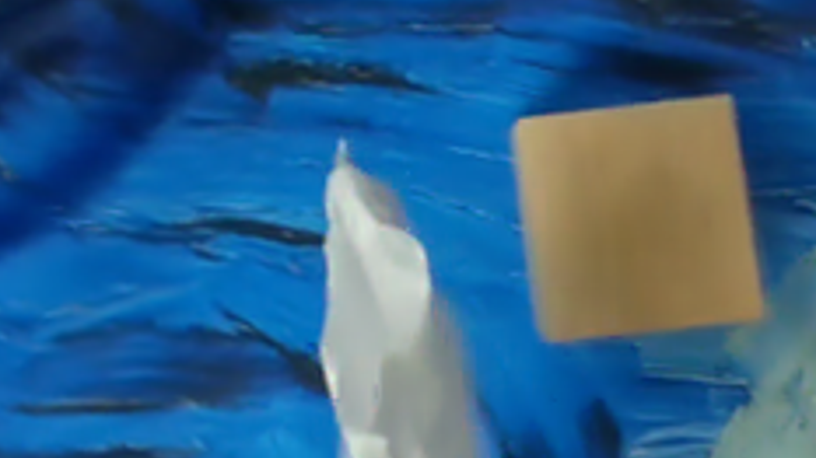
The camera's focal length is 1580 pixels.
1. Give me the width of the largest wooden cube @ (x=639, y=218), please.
~5.9 cm
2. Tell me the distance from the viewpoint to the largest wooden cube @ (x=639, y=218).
~41.3 cm
